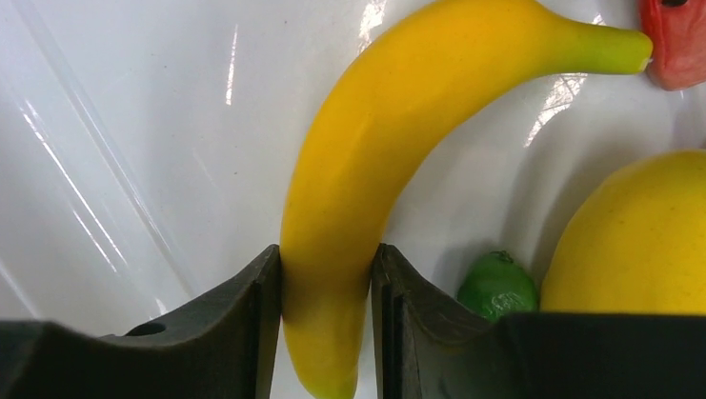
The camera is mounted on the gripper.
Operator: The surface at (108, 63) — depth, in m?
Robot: 0.15 m, roughly.
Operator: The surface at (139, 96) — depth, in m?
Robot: 0.15 m, roughly.
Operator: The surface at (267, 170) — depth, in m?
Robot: 0.15 m, roughly.
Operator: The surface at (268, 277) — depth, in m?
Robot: 0.11 m, roughly.
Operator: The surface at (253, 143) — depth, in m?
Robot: 0.15 m, roughly.
